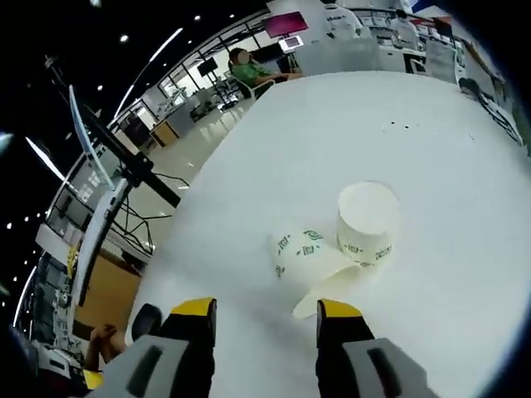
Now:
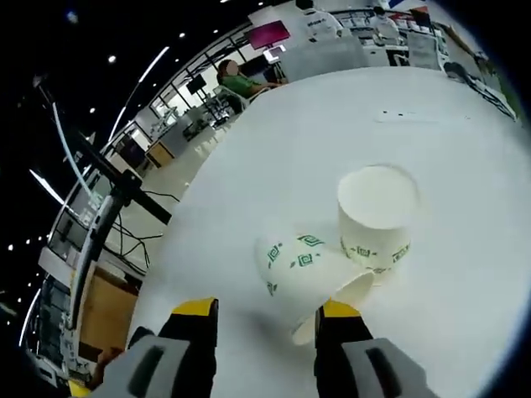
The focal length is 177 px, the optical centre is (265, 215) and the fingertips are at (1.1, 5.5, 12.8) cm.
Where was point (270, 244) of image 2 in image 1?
[280, 235]
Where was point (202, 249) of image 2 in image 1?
[212, 236]
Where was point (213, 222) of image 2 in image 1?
[224, 210]
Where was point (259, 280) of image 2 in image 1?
[268, 265]
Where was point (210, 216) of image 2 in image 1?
[221, 204]
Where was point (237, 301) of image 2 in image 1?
[245, 284]
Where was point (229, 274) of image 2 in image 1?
[238, 260]
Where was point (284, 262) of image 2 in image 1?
[292, 251]
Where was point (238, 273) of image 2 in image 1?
[246, 259]
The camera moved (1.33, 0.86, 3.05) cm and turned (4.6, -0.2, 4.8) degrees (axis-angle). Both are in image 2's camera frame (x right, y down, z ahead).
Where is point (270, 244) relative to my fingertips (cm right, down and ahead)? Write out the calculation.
In image 1: (280, 235)
Lens distortion: small
Corrected for the turn = (280, 235) rotated by (-4.6, 0.2, -4.8) degrees = (283, 248)
Shift in x = 283 - 270 = 13 px
Pixels from centre = 283 - 265 = 18 px
Depth = (focal length * move right - pixels from centre * move ahead) / shift = (177 * 1.33 - 18 * 3.05) / 13 = (235.41 - 54.9) / 13 = 180.51 / 13 = 13.9 cm
Right of the camera = (x - centre x) * depth / focal length = (270 - 265) * 13.9 / 177 = 0.4 cm
Down from the camera = (y - centre y) * depth / focal length = (244 - 215) * 13.9 / 177 = 2.3 cm
Offset = (right, down, depth) - fingertips = (0.4, 2.3, 13.9) - (1.1, 5.5, 12.8) = (-0.7, -3.2, 1.1) cm
Is that point where the fingertips would close? no
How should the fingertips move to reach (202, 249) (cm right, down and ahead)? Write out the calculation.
In image 1: (212, 236)
Lens distortion: too large to triangulate
Depth by eye ~ 26.2 cm
Right of the camera ~ -10.0 cm
Down from the camera ~ 5.4 cm
Offset = (right, down, depth) - fingertips = (-10.0, 5.4, 26.2) - (1.1, 5.5, 12.8) = (-11.1, -0.1, 13.4) cm
Is that point where the fingertips would close? no
